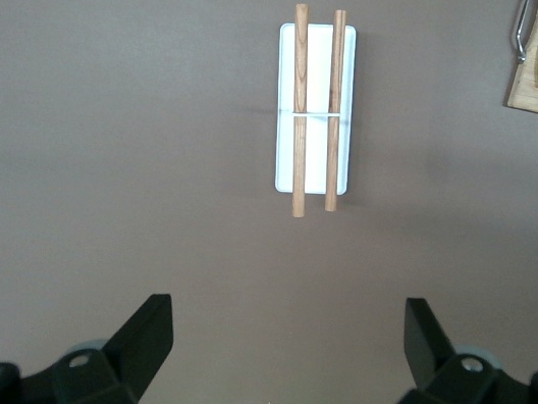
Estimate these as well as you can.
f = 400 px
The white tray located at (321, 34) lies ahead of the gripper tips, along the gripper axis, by 38.5 cm.
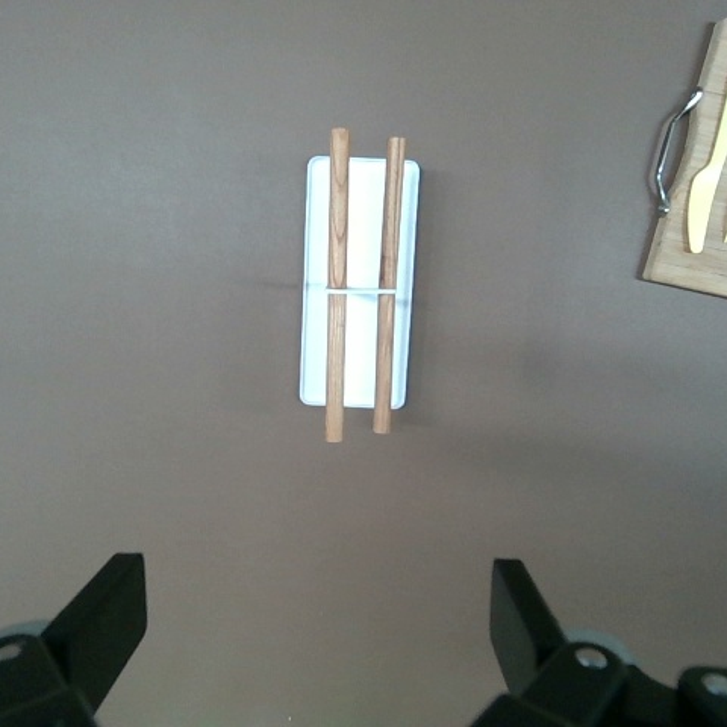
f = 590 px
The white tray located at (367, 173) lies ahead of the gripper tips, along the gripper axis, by 38.6 cm.
